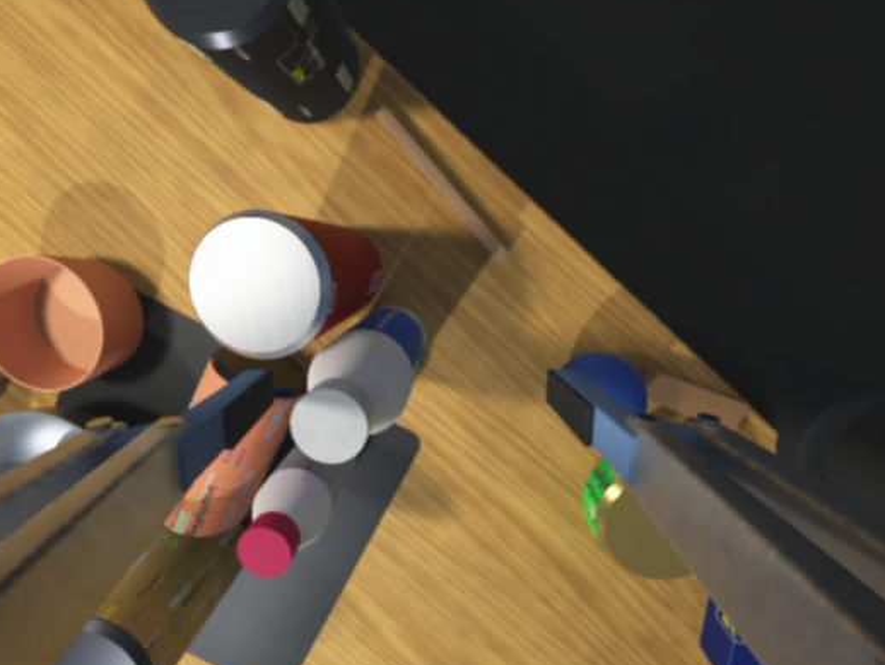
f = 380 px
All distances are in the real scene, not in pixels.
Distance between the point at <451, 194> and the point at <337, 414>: 16.9 cm
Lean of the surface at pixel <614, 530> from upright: 90 deg
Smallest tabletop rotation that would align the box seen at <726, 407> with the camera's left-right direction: 20 deg
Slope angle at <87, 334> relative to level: 0 deg
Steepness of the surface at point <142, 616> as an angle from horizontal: 90 deg
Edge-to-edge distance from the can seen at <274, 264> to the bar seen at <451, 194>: 5.9 cm
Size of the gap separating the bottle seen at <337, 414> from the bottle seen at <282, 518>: 5.9 cm
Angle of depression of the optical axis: 78 deg
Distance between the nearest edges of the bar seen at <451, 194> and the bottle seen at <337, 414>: 7.0 cm
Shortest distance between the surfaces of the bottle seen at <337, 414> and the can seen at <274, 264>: 0.5 cm
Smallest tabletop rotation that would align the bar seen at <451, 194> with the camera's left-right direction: 50 deg
